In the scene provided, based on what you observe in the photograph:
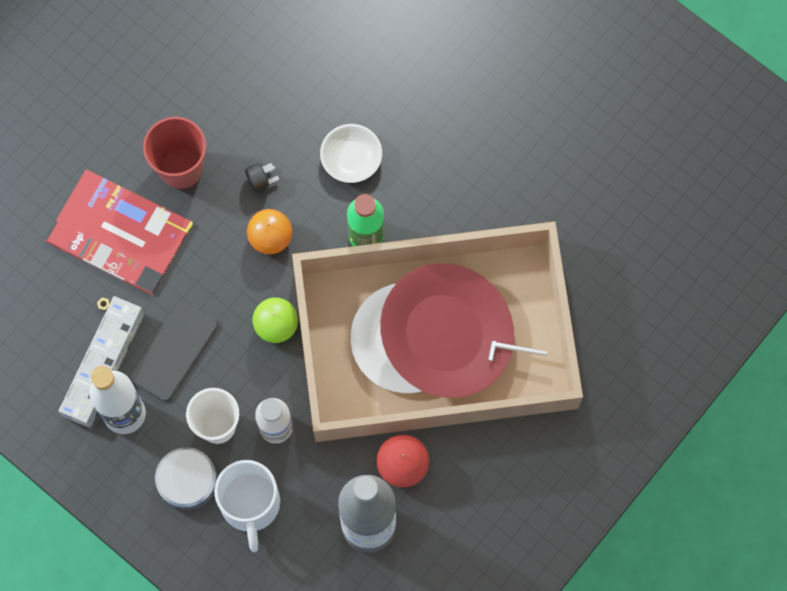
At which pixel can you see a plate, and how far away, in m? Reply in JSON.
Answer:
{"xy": [446, 330], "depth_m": 2.899}

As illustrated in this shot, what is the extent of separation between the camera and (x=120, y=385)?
273.1cm

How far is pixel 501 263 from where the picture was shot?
2.95 meters

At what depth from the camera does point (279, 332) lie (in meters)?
2.88

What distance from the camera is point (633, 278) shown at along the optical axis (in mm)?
2949

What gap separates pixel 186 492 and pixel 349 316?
34.9cm

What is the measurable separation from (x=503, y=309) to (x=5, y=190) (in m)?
0.76

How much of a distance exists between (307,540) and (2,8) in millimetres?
941

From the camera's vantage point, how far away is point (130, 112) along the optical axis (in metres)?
3.02

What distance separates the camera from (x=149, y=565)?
111.72 inches

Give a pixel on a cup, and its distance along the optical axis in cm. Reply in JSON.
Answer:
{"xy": [213, 414], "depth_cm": 289.2}

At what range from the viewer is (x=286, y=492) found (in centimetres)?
286.5

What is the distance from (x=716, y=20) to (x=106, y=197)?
145.2cm

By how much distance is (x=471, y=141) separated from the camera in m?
3.01

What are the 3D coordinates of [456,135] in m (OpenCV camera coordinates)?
(0.094, -0.239, 3.010)

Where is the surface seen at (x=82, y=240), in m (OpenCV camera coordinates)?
(-0.457, -0.080, 2.957)
